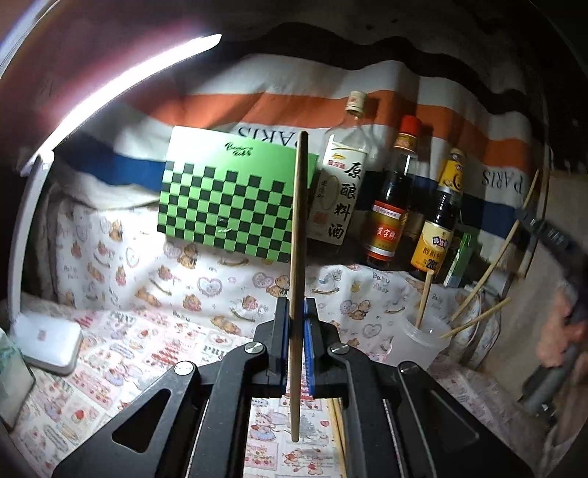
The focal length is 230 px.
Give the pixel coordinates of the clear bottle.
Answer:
[339, 191]

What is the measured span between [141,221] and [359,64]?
0.45 metres

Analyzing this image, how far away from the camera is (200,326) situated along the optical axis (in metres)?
0.31

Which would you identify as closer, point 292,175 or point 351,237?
point 292,175

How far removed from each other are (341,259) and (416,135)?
9.22 inches

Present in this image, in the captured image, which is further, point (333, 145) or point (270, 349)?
point (333, 145)

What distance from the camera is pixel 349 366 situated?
6.8cm

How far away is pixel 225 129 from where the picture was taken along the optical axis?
32.4cm

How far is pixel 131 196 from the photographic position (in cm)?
29.5

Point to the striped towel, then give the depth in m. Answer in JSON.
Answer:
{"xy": [369, 89], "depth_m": 0.296}

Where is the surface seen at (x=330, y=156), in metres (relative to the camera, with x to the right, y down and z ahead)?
(0.051, -0.120, 0.287)

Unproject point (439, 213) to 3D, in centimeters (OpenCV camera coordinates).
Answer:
(24.6, -5.4, 31.7)

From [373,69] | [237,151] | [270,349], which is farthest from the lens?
[373,69]

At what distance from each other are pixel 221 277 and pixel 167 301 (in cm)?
10.3

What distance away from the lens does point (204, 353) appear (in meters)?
0.27

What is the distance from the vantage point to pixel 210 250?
28.1 centimetres

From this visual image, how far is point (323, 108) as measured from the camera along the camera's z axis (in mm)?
341

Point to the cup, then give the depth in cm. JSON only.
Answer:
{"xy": [415, 343], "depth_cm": 26.1}

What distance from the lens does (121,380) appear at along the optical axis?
165 mm

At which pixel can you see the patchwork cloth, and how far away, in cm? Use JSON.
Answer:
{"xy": [146, 349], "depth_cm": 22.8}

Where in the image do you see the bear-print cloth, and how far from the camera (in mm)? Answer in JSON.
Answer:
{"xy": [367, 290], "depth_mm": 316}
